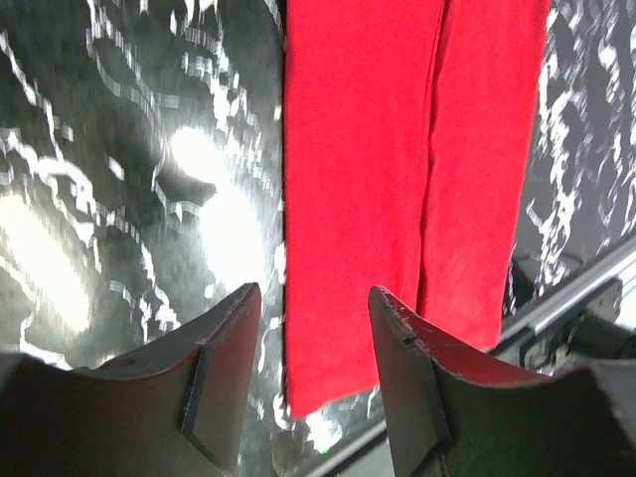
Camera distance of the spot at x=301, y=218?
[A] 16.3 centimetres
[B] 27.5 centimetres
B
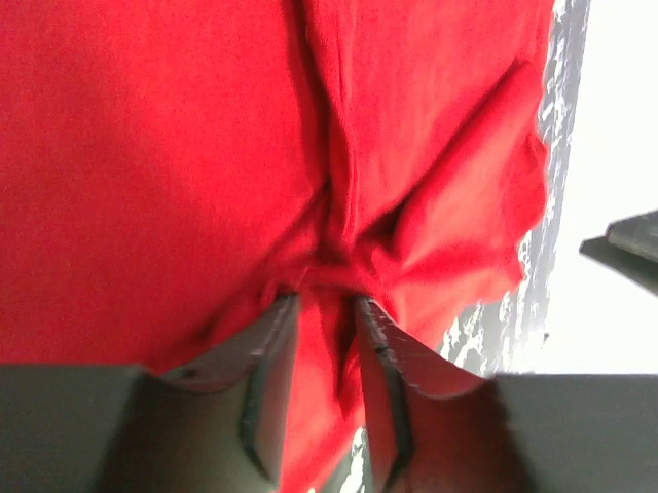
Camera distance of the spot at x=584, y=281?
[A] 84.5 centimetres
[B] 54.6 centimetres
B
